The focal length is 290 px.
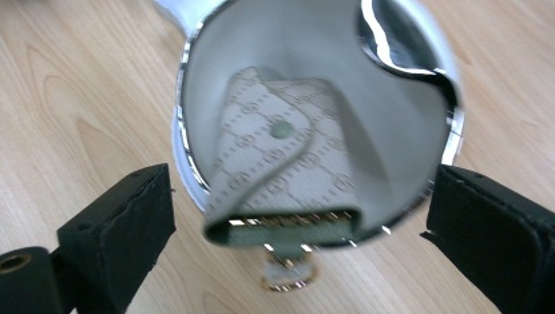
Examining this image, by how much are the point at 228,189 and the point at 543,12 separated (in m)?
0.330

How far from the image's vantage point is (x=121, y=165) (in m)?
0.207

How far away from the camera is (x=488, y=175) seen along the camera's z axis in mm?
227

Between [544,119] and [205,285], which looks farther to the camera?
[544,119]

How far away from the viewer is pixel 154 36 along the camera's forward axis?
226mm

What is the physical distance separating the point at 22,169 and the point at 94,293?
20.0 centimetres

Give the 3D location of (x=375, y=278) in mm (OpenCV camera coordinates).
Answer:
(70, 87, 207)

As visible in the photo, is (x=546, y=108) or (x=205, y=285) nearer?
(x=205, y=285)

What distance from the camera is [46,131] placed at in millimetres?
207

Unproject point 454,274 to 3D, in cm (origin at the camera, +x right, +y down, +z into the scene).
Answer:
(12.9, 8.6, 21.1)

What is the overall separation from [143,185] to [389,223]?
9.8 cm

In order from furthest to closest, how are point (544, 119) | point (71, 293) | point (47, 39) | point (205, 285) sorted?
1. point (544, 119)
2. point (47, 39)
3. point (205, 285)
4. point (71, 293)

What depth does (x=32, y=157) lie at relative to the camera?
0.203m

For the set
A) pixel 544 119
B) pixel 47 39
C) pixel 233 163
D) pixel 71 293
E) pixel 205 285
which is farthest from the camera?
pixel 544 119

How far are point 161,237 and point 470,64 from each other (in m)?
0.275

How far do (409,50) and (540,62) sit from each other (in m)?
0.231

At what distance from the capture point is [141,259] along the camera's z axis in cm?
7.3

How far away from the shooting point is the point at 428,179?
11.9 cm

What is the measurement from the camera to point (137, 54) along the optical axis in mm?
222

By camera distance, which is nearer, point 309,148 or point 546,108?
point 309,148

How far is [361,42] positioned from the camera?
0.113 metres

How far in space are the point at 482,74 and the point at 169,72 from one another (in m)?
0.257

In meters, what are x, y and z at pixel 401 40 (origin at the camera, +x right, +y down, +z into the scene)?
(0.048, -0.045, 0.112)
